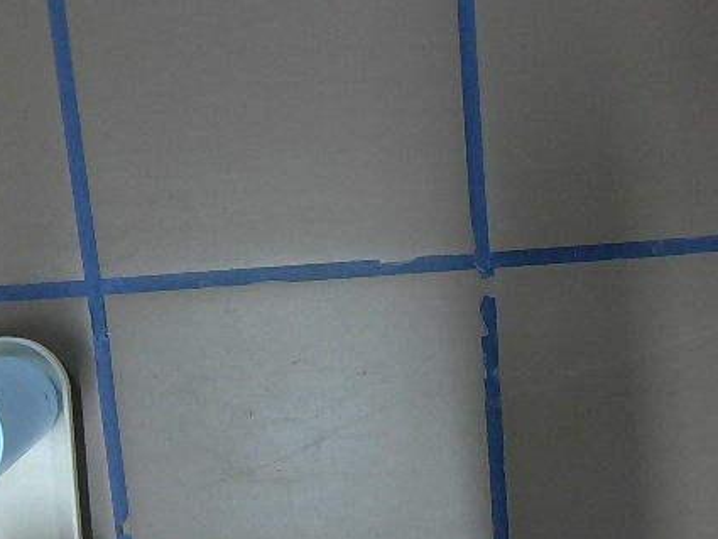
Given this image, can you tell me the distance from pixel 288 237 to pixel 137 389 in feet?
0.445

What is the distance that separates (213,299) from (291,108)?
0.126 m

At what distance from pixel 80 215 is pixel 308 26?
0.590ft

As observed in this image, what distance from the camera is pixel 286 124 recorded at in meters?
0.481

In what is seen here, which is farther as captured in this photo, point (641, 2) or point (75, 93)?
point (75, 93)

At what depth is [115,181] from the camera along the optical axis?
49.3 cm

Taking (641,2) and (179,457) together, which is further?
(179,457)

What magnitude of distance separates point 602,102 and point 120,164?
0.956ft

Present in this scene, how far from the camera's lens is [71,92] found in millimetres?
492

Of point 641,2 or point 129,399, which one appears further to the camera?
point 129,399

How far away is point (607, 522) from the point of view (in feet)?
1.572

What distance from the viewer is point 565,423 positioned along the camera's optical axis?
1.565ft

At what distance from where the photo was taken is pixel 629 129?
1.511 feet

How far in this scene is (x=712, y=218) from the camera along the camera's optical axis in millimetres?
459

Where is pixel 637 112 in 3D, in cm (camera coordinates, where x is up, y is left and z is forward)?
(9.4, -16.5, 45.9)

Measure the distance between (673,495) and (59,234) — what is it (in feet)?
1.361

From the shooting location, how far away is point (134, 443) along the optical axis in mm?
505

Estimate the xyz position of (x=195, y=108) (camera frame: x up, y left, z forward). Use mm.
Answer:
(96, 97, 485)

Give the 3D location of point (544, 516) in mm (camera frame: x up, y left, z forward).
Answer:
(-157, -118, 483)

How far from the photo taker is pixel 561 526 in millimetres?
482

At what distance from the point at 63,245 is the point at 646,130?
36.0 cm
